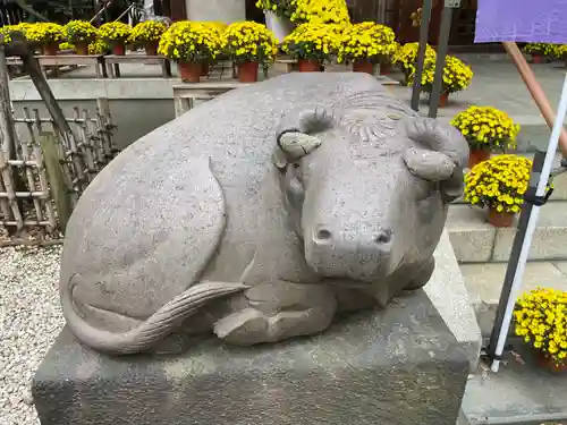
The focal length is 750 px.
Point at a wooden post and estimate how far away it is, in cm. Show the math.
Location: (54, 113)
Opposite edges: (26, 51), (85, 184)
Size in the image = √((85 - 26)² + (184 - 51)²) = 145 px
Real size ≈ 89.5 cm
Depth = focal length · real size / size in the image = 750 · 89.5 / 145 = 462.9 cm
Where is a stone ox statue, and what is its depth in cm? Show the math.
Location: (261, 215)
Opposite edges: (60, 287), (465, 144)
Size in the image = √((465 - 60)² + (287 - 144)²) = 430 px
Real size ≈ 124.5 cm
Depth = focal length · real size / size in the image = 750 · 124.5 / 430 = 217.2 cm
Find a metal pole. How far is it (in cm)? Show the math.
Location: (441, 57)
Opposite edges: (431, 117), (449, 1)
Size in the image = √((449 - 431)² + (117 - 1)²) = 117 px
Real size ≈ 52.0 cm
Depth = focal length · real size / size in the image = 750 · 52.0 / 117 = 333.3 cm
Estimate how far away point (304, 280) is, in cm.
220.3
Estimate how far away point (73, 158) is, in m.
4.559
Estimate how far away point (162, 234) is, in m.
2.162
